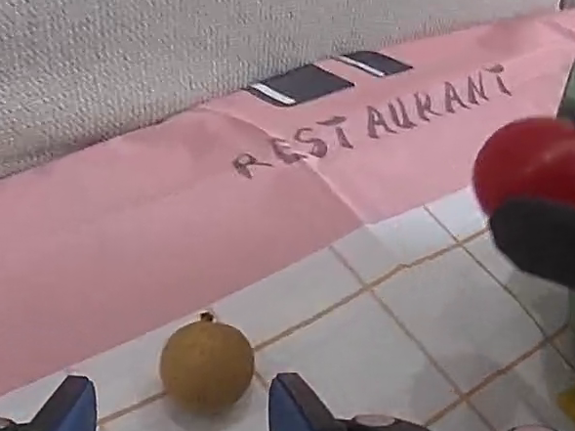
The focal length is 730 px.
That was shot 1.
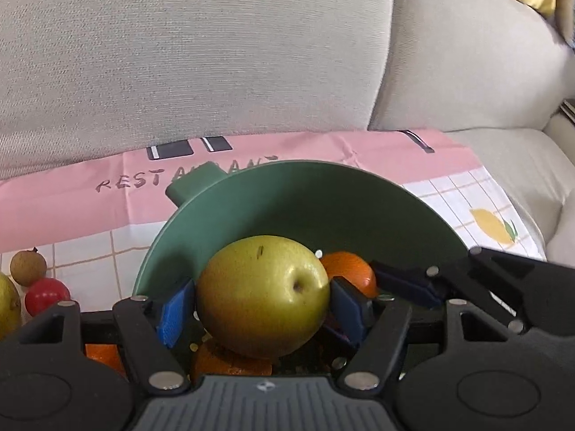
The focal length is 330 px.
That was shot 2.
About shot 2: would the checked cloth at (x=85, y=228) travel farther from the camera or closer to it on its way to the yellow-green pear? Closer.
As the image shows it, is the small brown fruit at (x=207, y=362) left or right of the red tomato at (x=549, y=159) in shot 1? Left.
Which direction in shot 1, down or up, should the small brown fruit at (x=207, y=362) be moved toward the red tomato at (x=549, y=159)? Up.
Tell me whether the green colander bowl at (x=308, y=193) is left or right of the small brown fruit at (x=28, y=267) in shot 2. Right.
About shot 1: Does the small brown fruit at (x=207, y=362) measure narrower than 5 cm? Yes.
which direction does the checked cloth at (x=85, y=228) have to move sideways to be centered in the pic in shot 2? Right.
